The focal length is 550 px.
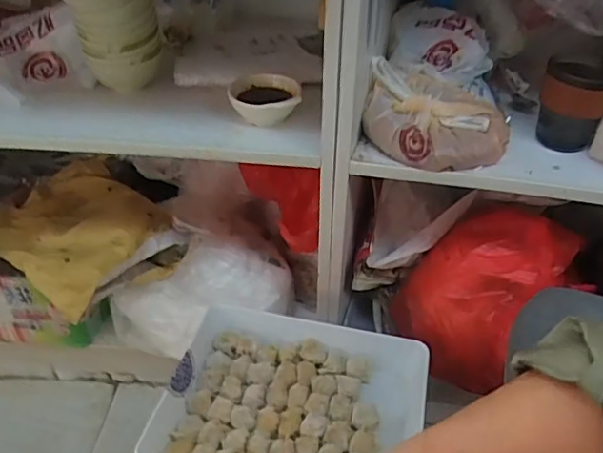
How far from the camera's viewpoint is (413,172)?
0.675 meters

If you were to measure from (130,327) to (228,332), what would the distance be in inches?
10.37

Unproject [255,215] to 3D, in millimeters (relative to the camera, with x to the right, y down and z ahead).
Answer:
(-97, -25, 1164)

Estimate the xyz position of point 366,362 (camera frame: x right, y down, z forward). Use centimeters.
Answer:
(8.9, 18.5, 75.8)

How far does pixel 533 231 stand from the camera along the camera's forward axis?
78.7cm

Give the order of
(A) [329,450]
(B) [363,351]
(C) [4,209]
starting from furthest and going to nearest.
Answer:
(C) [4,209], (B) [363,351], (A) [329,450]

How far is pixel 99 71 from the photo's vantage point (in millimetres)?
780

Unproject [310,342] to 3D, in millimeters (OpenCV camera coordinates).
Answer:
(12, 161, 773)

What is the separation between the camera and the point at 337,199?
2.438ft

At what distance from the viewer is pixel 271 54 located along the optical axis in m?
0.868

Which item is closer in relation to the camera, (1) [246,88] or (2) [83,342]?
(1) [246,88]

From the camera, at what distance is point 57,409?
1045 millimetres

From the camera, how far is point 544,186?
645mm

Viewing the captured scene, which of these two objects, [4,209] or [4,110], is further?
[4,209]

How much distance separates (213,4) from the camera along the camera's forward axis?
36.03 inches

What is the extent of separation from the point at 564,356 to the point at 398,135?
38.3 cm

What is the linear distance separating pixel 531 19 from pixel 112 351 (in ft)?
2.918

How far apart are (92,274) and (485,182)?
23.83 inches

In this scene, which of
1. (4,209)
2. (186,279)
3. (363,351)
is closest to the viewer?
(363,351)

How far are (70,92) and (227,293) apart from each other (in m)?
0.406

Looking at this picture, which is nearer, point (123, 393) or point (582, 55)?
point (582, 55)

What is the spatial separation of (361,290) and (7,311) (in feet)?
1.989

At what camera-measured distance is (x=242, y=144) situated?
0.708m
